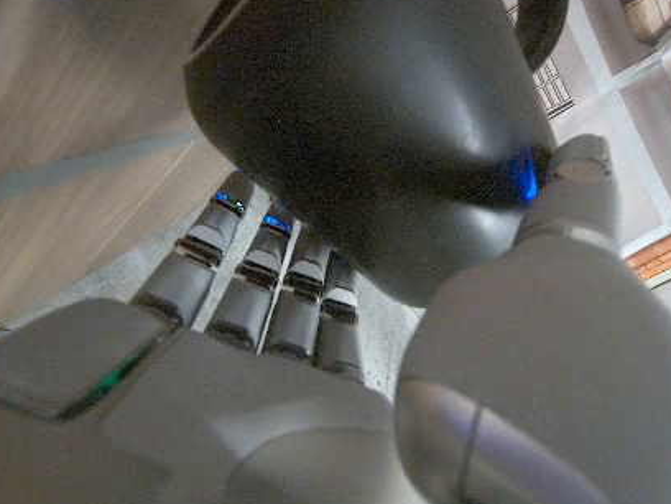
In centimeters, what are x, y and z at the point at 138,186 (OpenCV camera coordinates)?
(-14.3, -4.3, 27.1)

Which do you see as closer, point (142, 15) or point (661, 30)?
point (142, 15)

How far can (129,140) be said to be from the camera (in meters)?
0.19

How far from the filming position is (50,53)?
4.25 inches

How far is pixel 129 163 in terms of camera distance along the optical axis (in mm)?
219

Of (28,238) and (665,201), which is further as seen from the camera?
(665,201)

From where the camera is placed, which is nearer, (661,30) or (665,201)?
(661,30)

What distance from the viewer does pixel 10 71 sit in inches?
4.05

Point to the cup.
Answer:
(365, 112)

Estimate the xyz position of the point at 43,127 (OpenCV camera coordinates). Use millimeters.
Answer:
(-103, -40, 133)

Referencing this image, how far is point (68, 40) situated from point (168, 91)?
0.255ft

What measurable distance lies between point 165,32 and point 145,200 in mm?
195

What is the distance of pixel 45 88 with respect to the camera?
0.387 ft

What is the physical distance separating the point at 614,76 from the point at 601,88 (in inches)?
0.63

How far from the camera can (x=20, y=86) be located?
0.360 feet

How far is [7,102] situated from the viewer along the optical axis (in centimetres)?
11.2

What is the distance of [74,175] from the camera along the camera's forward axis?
7.09 inches

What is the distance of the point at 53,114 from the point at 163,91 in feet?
0.19
